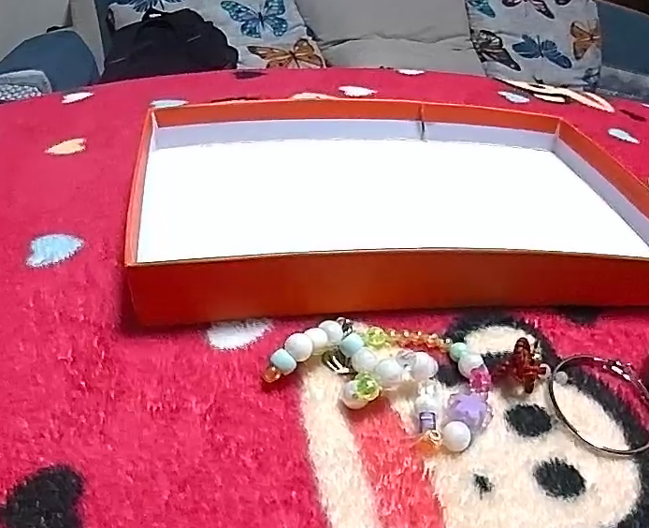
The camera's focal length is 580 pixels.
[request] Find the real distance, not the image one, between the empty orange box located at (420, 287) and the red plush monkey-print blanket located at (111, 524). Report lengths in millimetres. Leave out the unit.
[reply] 170
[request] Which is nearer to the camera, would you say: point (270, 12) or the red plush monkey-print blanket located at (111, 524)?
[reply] red plush monkey-print blanket located at (111, 524)
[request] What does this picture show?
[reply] An open orange box with a white inside sits on a red fuzzy blanket, with beaded jewelry and a metal ring in front of it and a sofa with cushions behind.
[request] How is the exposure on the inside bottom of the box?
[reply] Very bright and washed out.
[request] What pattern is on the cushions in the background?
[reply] The cushions have a print of butterflies, including blue and brown ones.
